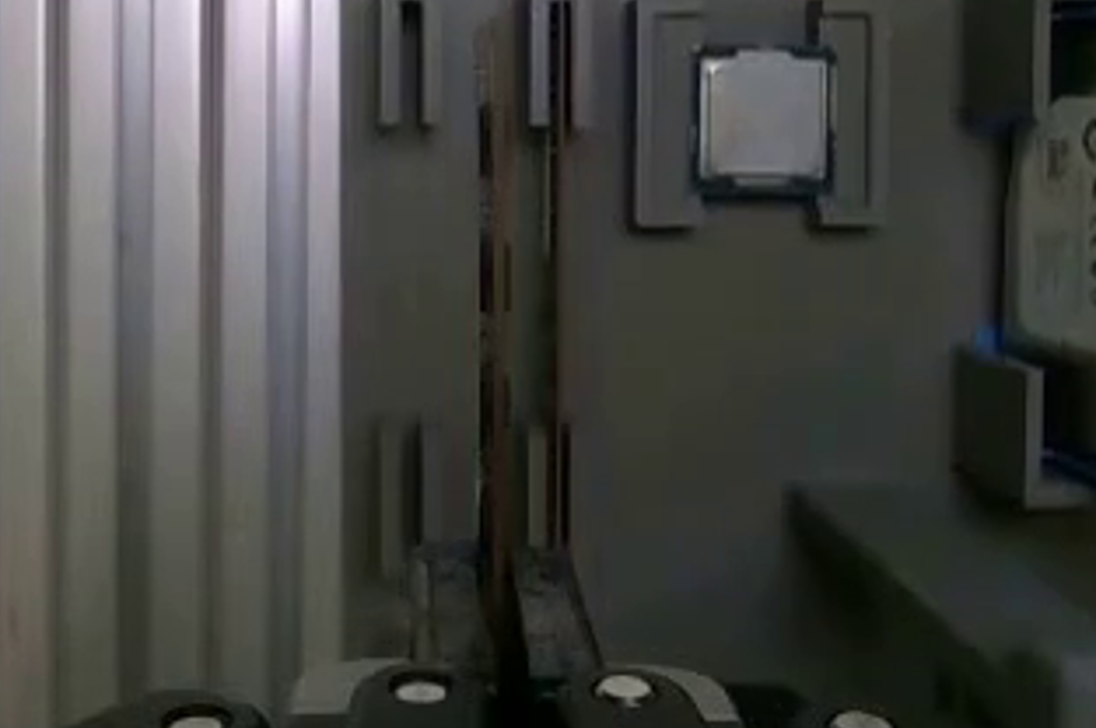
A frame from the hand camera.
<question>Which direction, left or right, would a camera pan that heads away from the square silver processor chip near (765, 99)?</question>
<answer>left</answer>
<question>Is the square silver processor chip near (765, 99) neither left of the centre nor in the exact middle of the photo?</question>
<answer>yes</answer>
